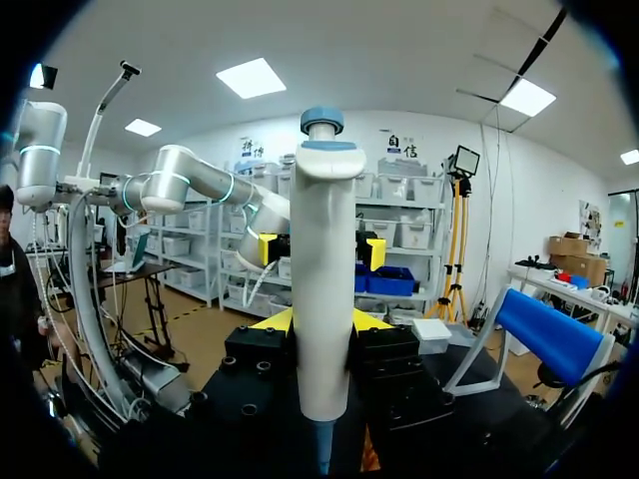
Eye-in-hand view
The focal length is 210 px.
Along the camera's viewing axis, the point at [474, 216] is 2.06 m out.
Measured from the camera, the closer of the point at [219, 225] and the point at [267, 158] is the point at [219, 225].
The z-distance from the camera to the point at [221, 275] is 2.26 m.
